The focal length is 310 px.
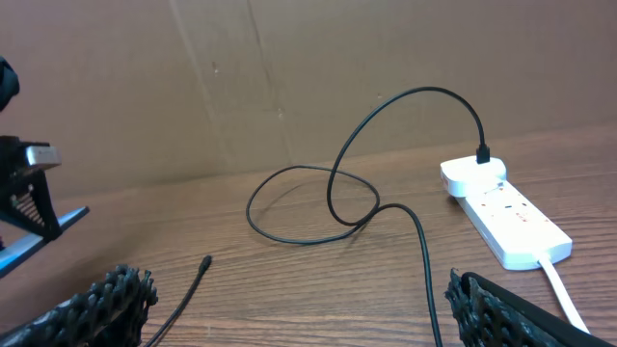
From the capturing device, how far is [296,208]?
50.0 cm

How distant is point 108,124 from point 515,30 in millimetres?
817

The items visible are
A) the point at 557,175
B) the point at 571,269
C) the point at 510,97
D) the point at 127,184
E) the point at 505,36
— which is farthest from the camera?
the point at 127,184

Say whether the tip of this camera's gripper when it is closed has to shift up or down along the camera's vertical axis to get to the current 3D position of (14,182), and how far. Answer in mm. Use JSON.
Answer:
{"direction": "up", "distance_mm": 24}

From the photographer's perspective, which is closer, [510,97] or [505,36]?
[505,36]

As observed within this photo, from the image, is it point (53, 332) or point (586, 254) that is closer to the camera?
point (53, 332)

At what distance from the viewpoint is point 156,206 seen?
62.5cm

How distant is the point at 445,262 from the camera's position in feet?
1.080

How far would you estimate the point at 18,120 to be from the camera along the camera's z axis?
2.459 feet

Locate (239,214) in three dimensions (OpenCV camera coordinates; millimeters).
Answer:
(-111, 71, 525)

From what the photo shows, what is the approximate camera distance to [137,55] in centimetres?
61.6

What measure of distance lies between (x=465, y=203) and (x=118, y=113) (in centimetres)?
70.3

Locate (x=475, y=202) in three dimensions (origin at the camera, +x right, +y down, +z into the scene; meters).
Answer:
(0.201, 0.037, 0.368)

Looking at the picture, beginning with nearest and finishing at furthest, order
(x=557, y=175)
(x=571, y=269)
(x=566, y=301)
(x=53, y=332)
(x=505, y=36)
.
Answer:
(x=53, y=332) < (x=566, y=301) < (x=571, y=269) < (x=557, y=175) < (x=505, y=36)

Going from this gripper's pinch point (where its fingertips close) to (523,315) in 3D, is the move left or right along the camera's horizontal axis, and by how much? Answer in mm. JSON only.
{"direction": "right", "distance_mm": 48}

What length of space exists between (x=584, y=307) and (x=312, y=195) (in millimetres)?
355

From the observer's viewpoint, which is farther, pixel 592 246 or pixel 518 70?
pixel 518 70

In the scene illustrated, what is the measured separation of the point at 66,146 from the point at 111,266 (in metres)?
0.463

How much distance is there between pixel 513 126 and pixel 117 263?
700 mm

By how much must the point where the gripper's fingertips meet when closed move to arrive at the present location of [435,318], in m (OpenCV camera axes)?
(0.113, 0.093, 0.177)

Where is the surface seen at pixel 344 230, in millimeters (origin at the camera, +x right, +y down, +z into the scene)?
(52, 79, 419)

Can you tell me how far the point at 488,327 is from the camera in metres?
0.081

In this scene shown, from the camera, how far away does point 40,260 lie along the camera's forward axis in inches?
21.04

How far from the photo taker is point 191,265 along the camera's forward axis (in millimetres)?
427

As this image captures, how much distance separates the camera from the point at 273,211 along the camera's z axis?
1.661 feet

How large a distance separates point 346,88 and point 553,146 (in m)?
0.346

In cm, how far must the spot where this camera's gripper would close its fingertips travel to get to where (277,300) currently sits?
26.5
